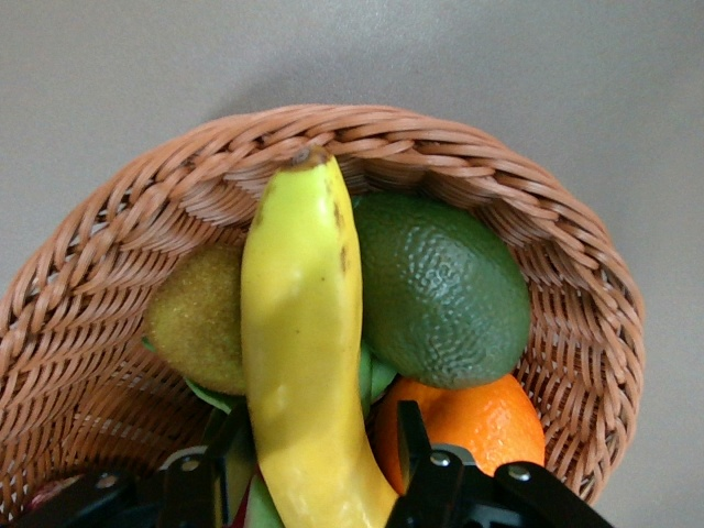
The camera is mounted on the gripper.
I'd like to know which is nearer the camera: the yellow banana or the point at column 561, row 510. Answer: the point at column 561, row 510
How far does the camera sit from the point at column 602, row 509 (mm)? Answer: 281 mm
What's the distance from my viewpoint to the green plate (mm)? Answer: I don't see any green plate in this image.
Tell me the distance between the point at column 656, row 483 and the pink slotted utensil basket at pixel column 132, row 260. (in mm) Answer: I can't spot any pink slotted utensil basket.
Pick the nearer of the point at column 222, row 455 and the point at column 227, row 325. Answer: the point at column 222, row 455
Where in the image do you see the kiwi, and how far from the camera (in mm)? Answer: column 199, row 323, 151 mm
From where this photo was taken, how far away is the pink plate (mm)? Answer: No pink plate in view, so I can't say.
What's the range from the camera to the basket at pixel column 99, row 319 (mm)? Answer: 164 mm
What's the distance to the green avocado from the camera position (mm)? Answer: 136 mm
